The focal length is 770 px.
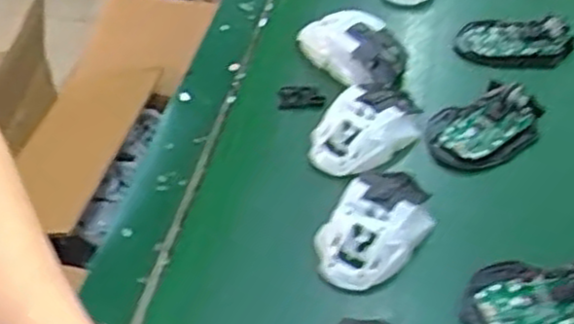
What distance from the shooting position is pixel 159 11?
70.91 inches

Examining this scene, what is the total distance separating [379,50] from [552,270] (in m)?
0.26

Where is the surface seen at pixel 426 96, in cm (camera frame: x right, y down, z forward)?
(12.6, -5.9, 69.6)

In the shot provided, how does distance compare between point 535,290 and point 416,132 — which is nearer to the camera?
point 535,290

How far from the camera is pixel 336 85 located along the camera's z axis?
0.70m

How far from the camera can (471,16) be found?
0.78 metres

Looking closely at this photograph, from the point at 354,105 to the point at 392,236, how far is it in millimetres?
132

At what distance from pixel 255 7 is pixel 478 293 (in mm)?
389

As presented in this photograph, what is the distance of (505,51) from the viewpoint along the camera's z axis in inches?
29.21

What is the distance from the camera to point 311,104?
683mm

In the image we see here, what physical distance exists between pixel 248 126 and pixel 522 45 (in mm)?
278

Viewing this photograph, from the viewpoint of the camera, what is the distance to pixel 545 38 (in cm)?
74.2

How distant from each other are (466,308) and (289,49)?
0.33m

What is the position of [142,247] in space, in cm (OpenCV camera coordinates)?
(-10.9, 6.5, 58.0)

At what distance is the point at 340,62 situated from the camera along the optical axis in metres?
0.70

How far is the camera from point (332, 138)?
64.1 cm

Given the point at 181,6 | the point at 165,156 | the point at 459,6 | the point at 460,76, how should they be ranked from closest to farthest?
the point at 165,156 → the point at 460,76 → the point at 459,6 → the point at 181,6

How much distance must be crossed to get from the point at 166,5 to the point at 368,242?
1.35 metres

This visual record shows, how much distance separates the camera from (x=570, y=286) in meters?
0.54

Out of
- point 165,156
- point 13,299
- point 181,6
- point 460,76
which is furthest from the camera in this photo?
point 181,6

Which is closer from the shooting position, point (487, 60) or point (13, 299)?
point (13, 299)

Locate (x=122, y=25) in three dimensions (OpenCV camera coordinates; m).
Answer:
(-0.399, -0.330, 1.857)

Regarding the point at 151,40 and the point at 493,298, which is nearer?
the point at 493,298
